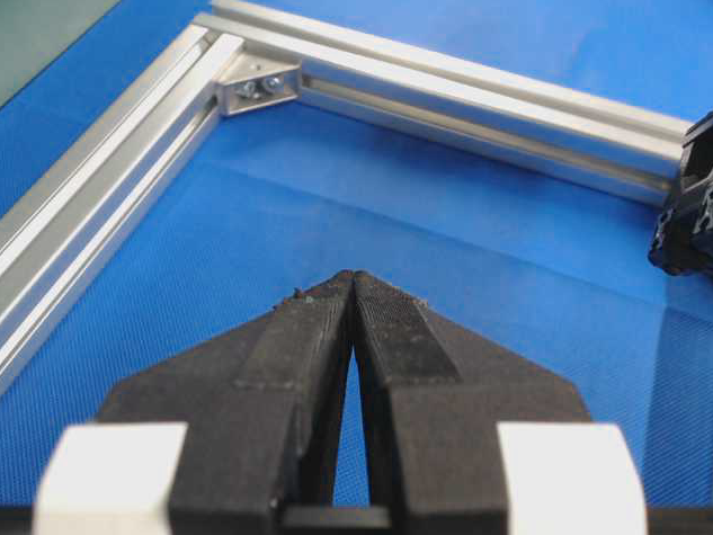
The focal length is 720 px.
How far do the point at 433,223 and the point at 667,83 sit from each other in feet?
0.559

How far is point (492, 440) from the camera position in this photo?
0.222 ft

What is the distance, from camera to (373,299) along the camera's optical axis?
129 mm

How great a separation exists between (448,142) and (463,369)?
0.843 ft

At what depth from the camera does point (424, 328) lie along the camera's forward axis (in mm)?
105

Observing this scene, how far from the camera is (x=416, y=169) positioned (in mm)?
320

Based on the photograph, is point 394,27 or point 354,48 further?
point 394,27

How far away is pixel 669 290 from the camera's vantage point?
28.4cm

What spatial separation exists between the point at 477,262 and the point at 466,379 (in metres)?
0.211

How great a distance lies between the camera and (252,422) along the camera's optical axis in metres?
0.070

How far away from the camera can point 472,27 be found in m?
0.399

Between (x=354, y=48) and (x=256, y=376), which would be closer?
(x=256, y=376)

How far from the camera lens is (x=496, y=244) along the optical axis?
0.293m

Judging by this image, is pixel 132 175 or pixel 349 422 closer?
pixel 349 422

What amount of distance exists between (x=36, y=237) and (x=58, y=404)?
6.2 centimetres

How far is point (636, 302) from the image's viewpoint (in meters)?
0.279

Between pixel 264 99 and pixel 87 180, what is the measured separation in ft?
0.318

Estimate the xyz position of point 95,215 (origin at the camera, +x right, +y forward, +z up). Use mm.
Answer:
(-97, 265, 19)

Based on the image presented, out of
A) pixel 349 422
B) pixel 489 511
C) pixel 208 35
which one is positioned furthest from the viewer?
pixel 208 35

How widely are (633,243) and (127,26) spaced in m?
0.277

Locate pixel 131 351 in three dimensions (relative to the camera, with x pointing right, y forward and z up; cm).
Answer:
(-7.9, 25.0, -3.0)

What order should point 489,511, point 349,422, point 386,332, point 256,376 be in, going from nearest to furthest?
point 489,511, point 256,376, point 386,332, point 349,422

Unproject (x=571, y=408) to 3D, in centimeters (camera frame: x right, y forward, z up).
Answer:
(2.1, 7.2, -1.4)
